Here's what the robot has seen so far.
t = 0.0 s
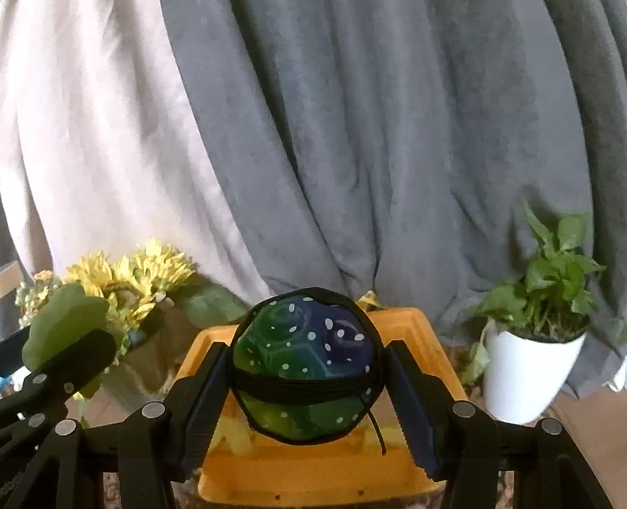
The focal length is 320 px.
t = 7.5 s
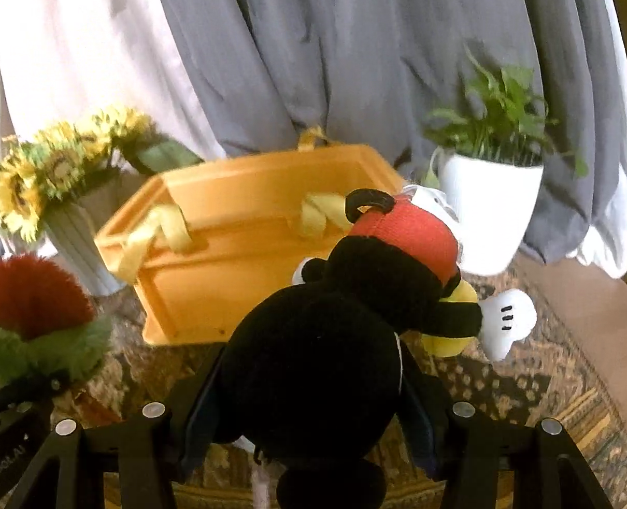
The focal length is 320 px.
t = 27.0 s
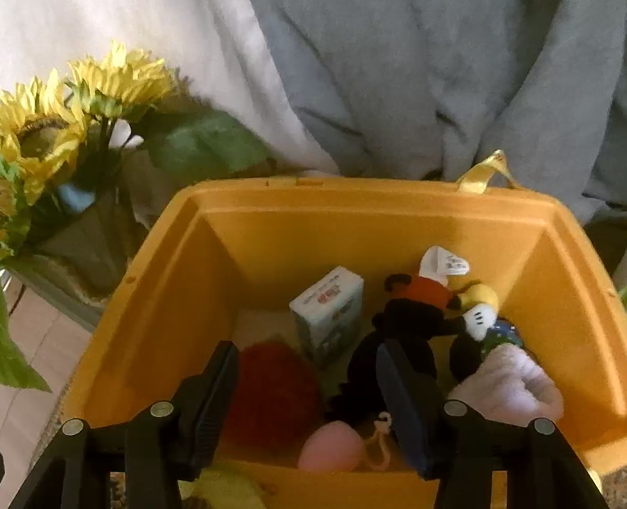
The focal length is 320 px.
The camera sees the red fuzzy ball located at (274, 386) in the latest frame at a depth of 0.20 m.
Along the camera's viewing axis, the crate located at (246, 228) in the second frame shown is 0.25 m out.
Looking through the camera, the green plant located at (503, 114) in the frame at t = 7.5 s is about 0.27 m away.
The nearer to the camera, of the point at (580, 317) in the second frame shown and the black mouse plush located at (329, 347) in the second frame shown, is the black mouse plush located at (329, 347) in the second frame shown.
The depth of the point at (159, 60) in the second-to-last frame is 0.41 m.
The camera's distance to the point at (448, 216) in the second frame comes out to 0.11 m.
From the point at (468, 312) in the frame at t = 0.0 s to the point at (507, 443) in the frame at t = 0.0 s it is 0.49 m.
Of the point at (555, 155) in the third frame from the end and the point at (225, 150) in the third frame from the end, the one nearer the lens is the point at (555, 155) in the third frame from the end.
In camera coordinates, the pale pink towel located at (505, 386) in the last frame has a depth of 0.14 m.
